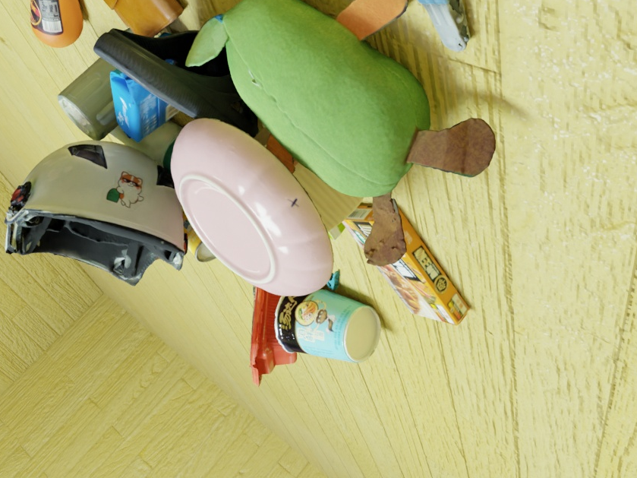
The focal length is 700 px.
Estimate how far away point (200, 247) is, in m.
0.968
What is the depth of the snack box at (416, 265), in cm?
74.4
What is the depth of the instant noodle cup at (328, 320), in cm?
97.6
